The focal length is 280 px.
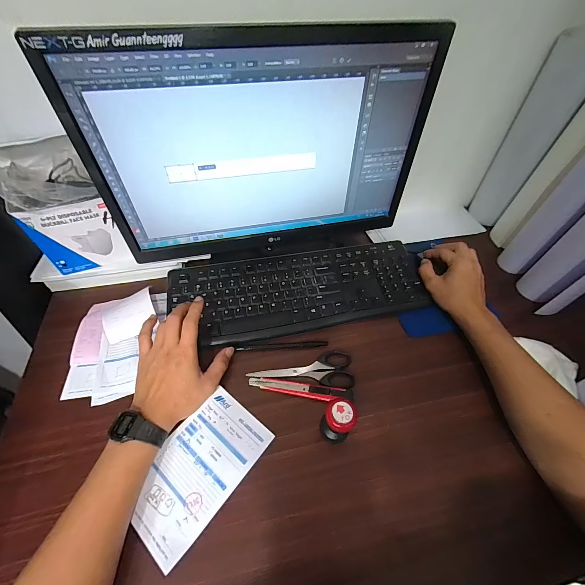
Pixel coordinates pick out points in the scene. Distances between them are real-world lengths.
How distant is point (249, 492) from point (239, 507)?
0.060 feet

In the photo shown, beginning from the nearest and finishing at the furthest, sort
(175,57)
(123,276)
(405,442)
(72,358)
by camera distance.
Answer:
(175,57), (405,442), (72,358), (123,276)

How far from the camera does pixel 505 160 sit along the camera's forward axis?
558mm

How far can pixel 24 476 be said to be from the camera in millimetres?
332

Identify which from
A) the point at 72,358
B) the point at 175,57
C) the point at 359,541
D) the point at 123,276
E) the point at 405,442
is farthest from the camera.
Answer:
the point at 123,276

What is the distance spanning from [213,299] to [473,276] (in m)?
0.422

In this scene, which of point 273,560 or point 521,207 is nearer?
point 273,560

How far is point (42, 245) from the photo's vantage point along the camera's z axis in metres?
0.416

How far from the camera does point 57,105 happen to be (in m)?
0.285

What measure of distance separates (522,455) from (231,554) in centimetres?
36.4

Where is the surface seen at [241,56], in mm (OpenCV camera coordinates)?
(-53, -244, 294)

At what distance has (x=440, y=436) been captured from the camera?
0.373 meters

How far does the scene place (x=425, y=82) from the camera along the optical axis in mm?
353

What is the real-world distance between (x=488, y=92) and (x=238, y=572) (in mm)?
793

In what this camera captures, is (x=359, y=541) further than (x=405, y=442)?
No

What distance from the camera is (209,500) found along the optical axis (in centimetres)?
32.2

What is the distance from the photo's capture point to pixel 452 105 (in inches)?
21.05

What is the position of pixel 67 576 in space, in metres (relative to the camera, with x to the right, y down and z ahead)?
(-0.190, 0.240, 0.239)

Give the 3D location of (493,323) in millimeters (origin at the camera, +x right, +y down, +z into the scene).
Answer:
(299, 47, 421)

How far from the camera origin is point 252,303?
1.532ft

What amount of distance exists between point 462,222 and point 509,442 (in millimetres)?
469

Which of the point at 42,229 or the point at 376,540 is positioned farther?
the point at 42,229

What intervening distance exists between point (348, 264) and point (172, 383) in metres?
0.343
